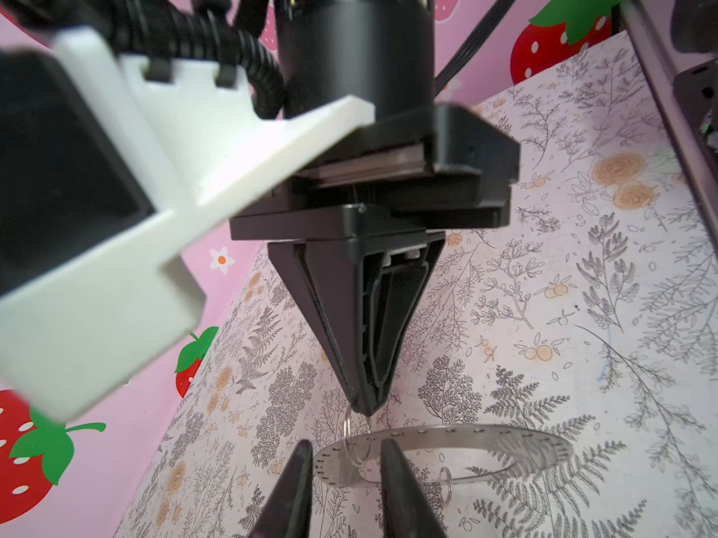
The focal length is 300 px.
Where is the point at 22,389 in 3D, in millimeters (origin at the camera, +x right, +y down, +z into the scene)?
(-48, 16, 40)

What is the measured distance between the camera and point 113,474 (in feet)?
1.59

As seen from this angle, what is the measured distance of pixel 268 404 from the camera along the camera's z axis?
0.41m

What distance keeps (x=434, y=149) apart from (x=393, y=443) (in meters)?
0.07

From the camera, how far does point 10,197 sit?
0.126ft

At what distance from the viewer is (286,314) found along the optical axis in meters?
0.51

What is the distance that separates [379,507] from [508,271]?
240 millimetres

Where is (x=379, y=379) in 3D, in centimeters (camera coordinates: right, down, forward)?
(0.9, 4.6, 13.1)

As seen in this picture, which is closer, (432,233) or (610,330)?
(432,233)

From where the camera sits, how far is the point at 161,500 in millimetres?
425

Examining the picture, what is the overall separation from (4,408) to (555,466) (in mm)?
687

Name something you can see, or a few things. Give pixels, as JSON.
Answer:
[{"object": "keyring", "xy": [467, 440]}]

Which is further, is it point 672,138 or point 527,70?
point 527,70

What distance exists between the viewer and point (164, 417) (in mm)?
559

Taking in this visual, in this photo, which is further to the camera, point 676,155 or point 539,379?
point 676,155

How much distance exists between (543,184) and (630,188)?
7.7 centimetres

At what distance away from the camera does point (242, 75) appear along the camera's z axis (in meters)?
0.08

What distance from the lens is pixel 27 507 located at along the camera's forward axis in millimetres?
406
